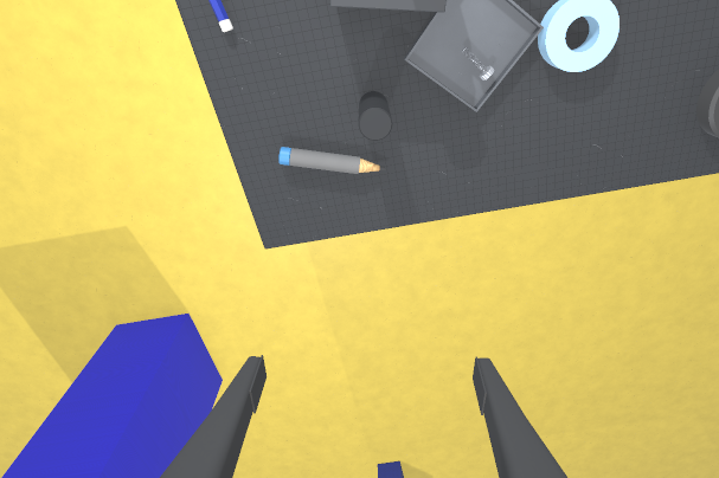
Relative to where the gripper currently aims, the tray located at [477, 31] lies 3.8 inches right and 3.4 inches up.
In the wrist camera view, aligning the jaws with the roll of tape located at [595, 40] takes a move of 8.1 inches right and 3.1 inches up.
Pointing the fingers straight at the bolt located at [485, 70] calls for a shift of 4.1 inches right and 2.0 inches up.
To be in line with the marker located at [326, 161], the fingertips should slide 2.2 inches left.
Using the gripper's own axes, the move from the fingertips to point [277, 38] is 3.8 inches left, 3.2 inches up and 12.2 inches forward.
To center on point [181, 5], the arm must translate left.
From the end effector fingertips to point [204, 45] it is 14.1 inches.
